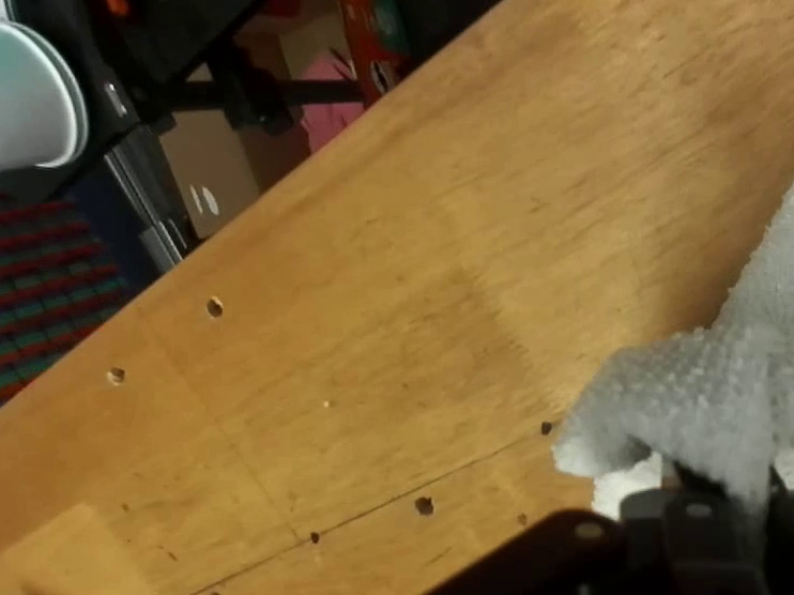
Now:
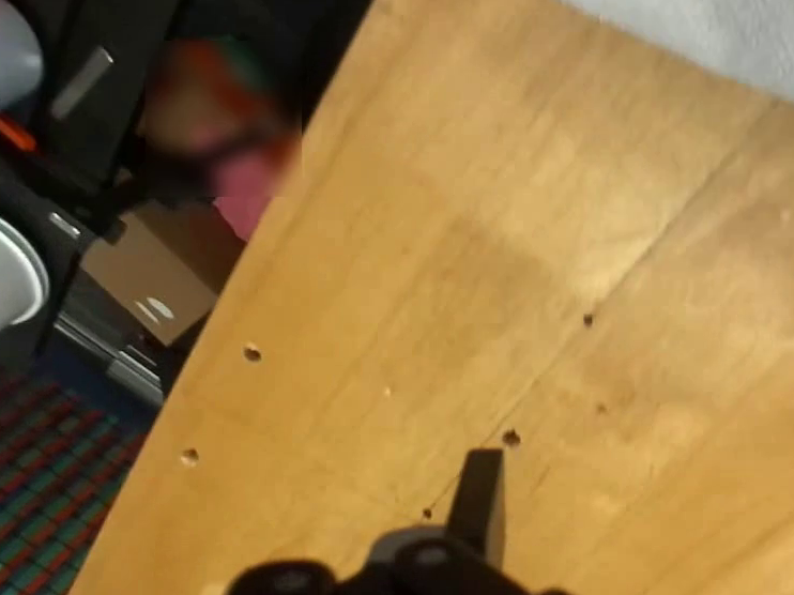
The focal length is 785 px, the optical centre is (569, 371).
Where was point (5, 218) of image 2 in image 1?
[71, 66]
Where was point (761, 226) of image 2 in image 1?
hidden
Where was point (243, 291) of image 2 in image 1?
[231, 244]
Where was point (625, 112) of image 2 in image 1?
[668, 246]
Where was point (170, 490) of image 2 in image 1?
[84, 397]
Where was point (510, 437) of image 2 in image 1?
[424, 504]
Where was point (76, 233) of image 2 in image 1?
[122, 112]
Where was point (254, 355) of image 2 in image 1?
[215, 310]
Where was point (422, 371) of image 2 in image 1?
[367, 399]
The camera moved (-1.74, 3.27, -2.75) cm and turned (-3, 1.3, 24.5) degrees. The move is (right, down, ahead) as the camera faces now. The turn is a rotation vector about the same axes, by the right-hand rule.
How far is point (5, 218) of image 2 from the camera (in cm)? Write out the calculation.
In image 1: (71, 66)
Lens distortion: small
Without the rotation = (71, 66) rotated by (3, -1.3, -24.5) degrees = (-55, 261)
Shift in x = -55 − 5 = -60 px
Pixels from centre = -55 − 569 = -624 px
Depth = (focal length × move right − pixels from centre × move ahead) ÷ shift = (785 × (-1.74) − (-624) × (-2.75)) ÷ (-60) = (-1365.9 − 1716) ÷ (-60) = -3081.9 ÷ (-60) = 51.4 cm
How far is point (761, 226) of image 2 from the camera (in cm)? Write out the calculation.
In image 1: hidden, so can't triangulate
Estimated depth ≈ 31.9 cm
